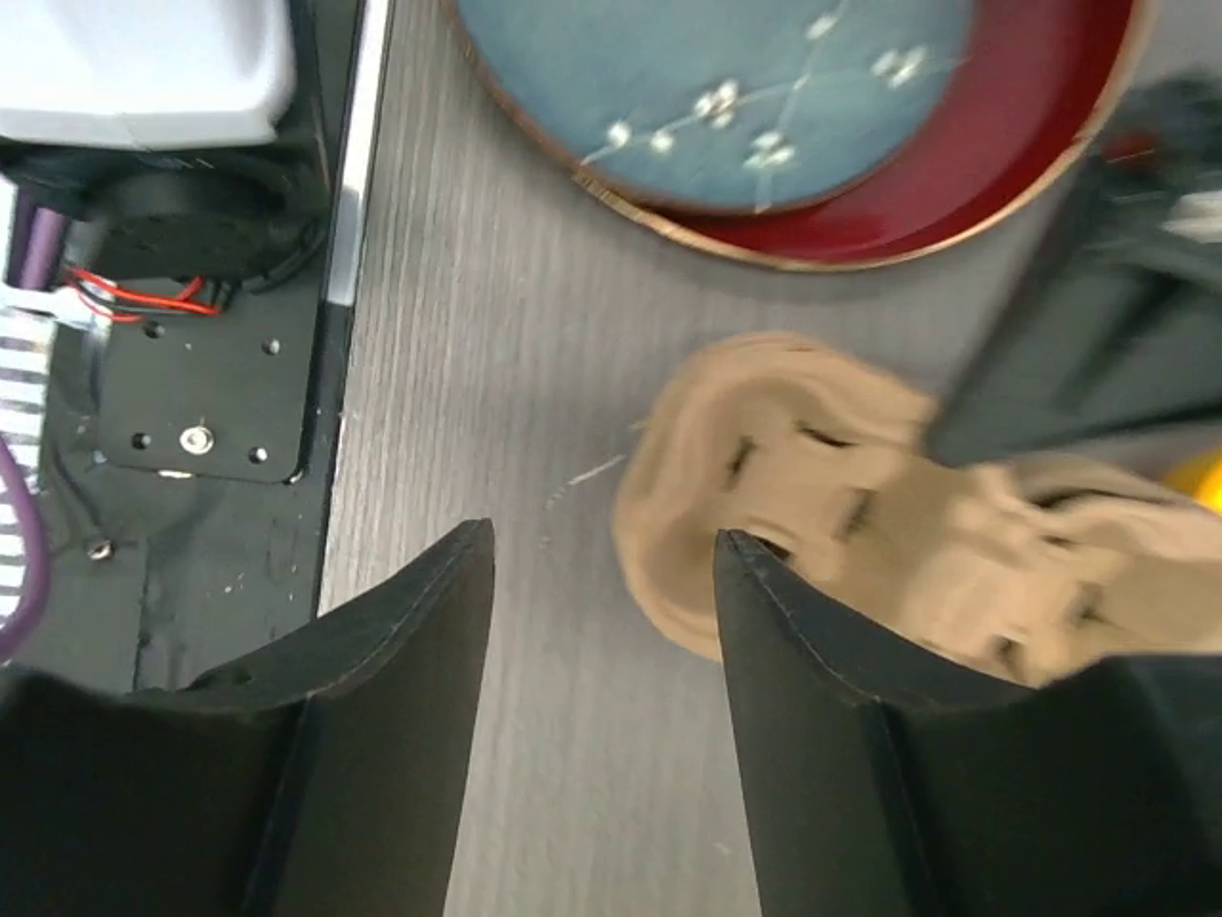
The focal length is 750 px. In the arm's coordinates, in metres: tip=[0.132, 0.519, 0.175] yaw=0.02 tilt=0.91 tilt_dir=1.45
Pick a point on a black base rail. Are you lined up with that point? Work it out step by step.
Black base rail: at (210, 402)
Where the gripper would land if lowered vertically: (536, 510)
Offset right in the image ≈ -0.120 m
Offset up in the image ≈ 0.039 m
Image right, in the arm's axes = (cos(yaw), sin(yaw)) = (cos(0.02), sin(0.02)) = (1.000, 0.020)
Image up, in the arm's axes = (-sin(yaw), cos(yaw)) = (-0.020, 1.000)
Move = offset right * image right + offset up * image up = -0.120 * (1.000, 0.020) + 0.039 * (-0.020, 1.000) = (-0.121, 0.037) m
Goal = tip + move = (0.132, 0.519) + (-0.121, 0.037) = (0.011, 0.556) m
Length of the move = sqrt((-0.121)^2 + 0.037^2) = 0.127 m
Lined up (within 0.02 m)? 0.127 >= 0.02, so no
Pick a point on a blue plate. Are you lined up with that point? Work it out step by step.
Blue plate: at (821, 115)
Where the gripper would land if lowered vertically: (536, 510)
Offset right in the image ≈ 0.105 m
Offset up in the image ≈ 0.155 m
Image right, in the arm's axes = (cos(yaw), sin(yaw)) = (cos(0.02), sin(0.02)) = (1.000, 0.020)
Image up, in the arm's axes = (-sin(yaw), cos(yaw)) = (-0.020, 1.000)
Move = offset right * image right + offset up * image up = 0.105 * (1.000, 0.020) + 0.155 * (-0.020, 1.000) = (0.102, 0.157) m
Goal = tip + move = (0.132, 0.519) + (0.102, 0.157) = (0.234, 0.676) m
Length of the move = sqrt(0.102^2 + 0.157^2) = 0.187 m
Lined up (within 0.02 m)? 0.187 >= 0.02, so no
